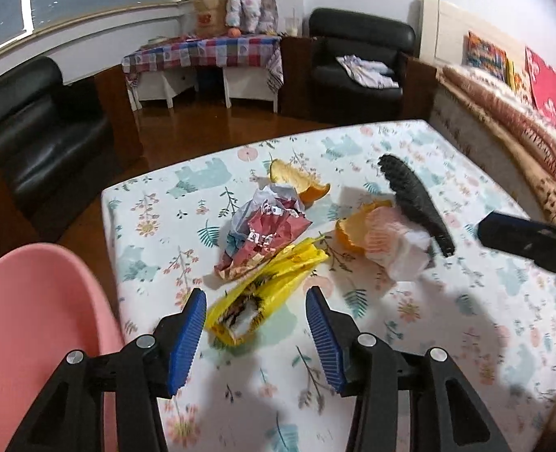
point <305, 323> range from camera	6.2 inches
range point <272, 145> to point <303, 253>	6.5 inches
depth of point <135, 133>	42.1 inches
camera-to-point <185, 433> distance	3.8 inches
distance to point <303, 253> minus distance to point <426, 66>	-32.4 inches
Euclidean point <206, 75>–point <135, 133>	47.8 inches
